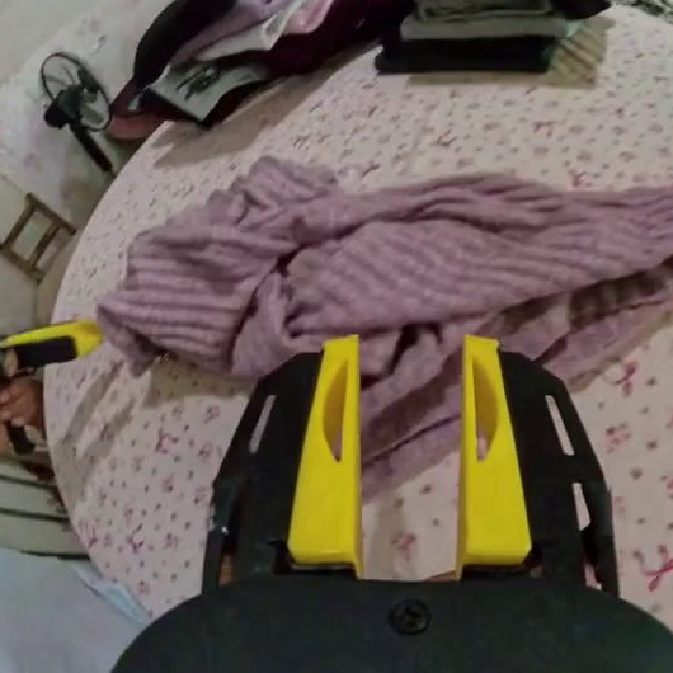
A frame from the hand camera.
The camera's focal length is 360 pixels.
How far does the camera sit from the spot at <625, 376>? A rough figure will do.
188 mm
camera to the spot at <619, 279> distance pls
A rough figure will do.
208 mm
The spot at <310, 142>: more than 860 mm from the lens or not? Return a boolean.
False
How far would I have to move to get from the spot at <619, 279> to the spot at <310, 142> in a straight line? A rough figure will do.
414 mm
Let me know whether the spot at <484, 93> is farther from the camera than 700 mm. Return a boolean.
False
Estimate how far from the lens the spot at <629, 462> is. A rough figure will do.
167 mm
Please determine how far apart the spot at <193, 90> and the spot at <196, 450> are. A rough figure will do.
645 mm
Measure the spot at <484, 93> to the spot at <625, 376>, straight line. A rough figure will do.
389 mm
